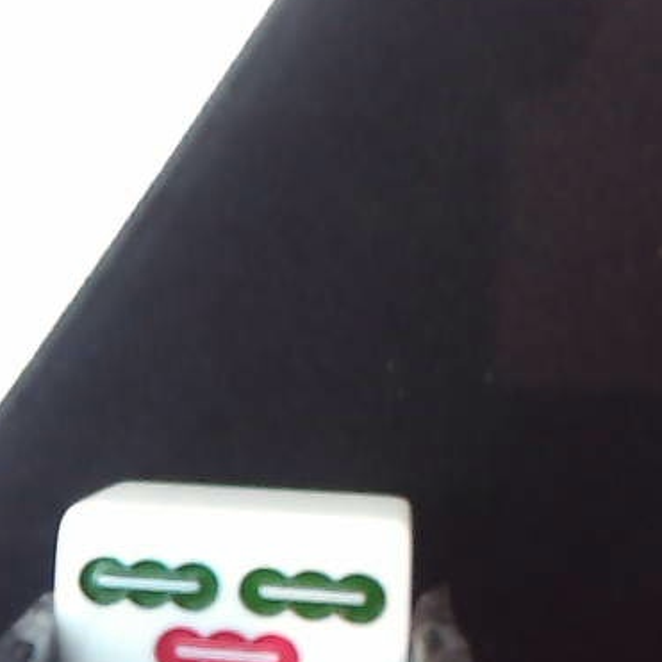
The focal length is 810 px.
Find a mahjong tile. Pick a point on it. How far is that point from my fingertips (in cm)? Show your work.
Where the fingertips would meet: at (232, 642), depth ≈ 9.5 cm
Mahjong tile: at (231, 614), depth ≈ 9.6 cm
Forward = object depth - fingertip depth = 9.6 - 9.5 = 0.1 cm
Right of the fingertips ≈ 0.0 cm
Down from the fingertips ≈ -0.3 cm
Total distance = √(forward² + right² + down²) = √(0.1² + 0.0² + (-0.3)²) = 0.3 cm
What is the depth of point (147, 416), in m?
0.12
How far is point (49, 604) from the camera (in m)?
0.09
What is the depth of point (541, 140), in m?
0.12
